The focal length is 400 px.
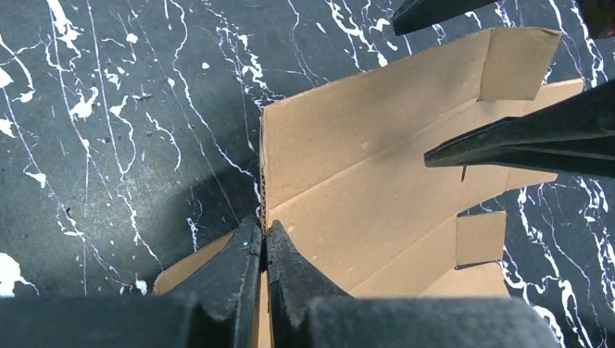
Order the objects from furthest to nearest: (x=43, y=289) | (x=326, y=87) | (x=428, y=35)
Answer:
(x=428, y=35), (x=43, y=289), (x=326, y=87)

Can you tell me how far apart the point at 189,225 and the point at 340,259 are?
9.3 cm

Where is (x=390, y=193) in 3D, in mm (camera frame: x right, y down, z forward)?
(47, 12, 237)

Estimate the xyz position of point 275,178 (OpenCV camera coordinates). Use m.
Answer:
(-0.013, 0.002, 0.165)

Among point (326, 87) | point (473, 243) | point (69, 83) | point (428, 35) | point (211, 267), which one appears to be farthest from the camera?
point (428, 35)

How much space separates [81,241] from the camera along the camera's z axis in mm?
210

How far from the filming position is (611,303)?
0.427 m

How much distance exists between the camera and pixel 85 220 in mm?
213

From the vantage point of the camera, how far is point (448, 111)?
24.7 cm

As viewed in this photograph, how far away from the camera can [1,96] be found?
203mm

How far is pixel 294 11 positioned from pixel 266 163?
19.0cm

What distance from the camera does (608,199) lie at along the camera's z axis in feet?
1.501

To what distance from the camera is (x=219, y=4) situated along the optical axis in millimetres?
277

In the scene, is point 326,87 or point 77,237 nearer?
point 326,87

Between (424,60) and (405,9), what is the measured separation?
27mm

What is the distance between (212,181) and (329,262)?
0.091m

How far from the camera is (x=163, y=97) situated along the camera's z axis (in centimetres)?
24.7

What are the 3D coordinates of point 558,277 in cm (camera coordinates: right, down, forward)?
(23.6, 9.8, 39.6)

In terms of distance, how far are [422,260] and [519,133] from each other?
16.1 centimetres

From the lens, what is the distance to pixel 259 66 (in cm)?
28.4

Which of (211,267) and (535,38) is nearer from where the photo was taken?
(211,267)

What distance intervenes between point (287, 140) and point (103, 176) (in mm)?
126
